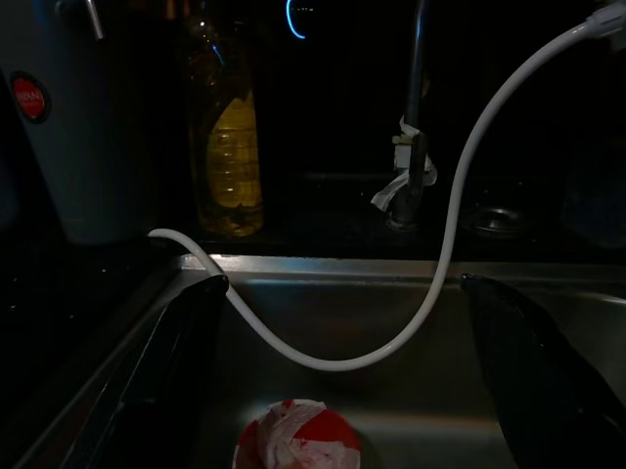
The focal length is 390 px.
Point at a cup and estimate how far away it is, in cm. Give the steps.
Pixel: (295, 436)
Endpoints: (242, 433), (356, 433)
Apparent size = 356 - 242 = 114 px
True size: about 11.6 cm
Depth = focal length * true size / apparent size = 390 * 11.6 / 114 = 39.7 cm
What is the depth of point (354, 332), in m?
0.432
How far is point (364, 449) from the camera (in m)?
0.435
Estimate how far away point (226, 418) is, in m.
0.448
